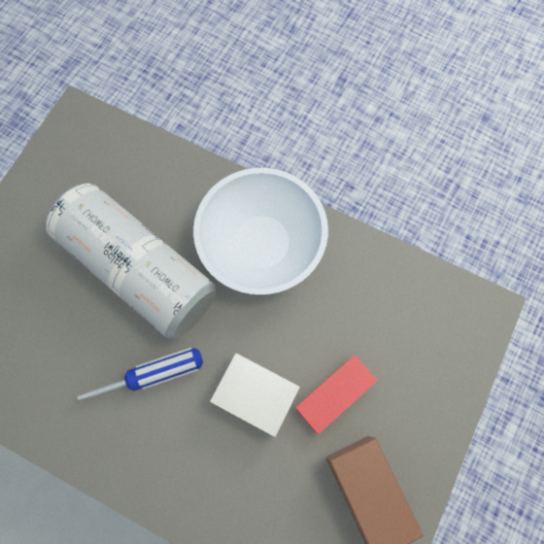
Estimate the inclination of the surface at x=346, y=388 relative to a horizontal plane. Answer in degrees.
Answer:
0 degrees
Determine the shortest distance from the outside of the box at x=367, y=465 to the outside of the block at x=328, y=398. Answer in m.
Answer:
0.017 metres
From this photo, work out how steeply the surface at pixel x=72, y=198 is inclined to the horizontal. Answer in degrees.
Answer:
11 degrees
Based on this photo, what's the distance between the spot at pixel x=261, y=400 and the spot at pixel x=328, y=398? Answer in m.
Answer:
0.051 metres
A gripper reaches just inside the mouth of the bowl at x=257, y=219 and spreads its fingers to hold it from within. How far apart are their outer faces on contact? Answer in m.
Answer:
0.094 metres
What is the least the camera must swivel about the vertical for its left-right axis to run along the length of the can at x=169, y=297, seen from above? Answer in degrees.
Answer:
40 degrees
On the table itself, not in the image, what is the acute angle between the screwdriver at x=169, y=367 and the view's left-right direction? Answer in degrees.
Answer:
19 degrees
